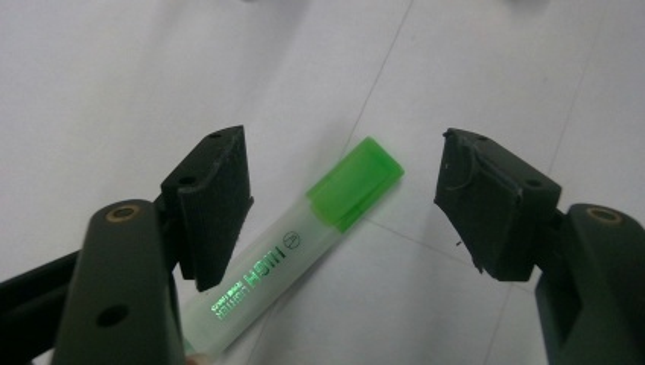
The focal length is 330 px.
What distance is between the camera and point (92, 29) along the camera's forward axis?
0.17 m

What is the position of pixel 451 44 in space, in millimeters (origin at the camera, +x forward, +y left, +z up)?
(165, -65, 69)

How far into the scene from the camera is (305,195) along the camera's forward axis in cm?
14.4

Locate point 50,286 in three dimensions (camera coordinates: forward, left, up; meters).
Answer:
(0.066, 0.055, -0.021)

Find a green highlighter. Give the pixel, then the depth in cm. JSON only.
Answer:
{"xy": [305, 241], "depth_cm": 13.8}

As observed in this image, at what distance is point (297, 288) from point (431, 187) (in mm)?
76

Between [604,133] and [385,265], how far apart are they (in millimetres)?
121

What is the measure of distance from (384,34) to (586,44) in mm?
100

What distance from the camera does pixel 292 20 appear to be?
0.17 meters

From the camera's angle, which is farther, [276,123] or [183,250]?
[276,123]

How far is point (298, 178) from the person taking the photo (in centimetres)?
15.6

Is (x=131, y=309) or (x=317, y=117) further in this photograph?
(x=317, y=117)

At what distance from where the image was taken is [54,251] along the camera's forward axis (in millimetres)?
154

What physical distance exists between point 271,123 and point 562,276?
0.13m

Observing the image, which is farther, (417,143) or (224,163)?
(417,143)

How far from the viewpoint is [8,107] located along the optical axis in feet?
0.55

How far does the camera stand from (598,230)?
0.223 feet

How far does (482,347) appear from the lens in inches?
5.53
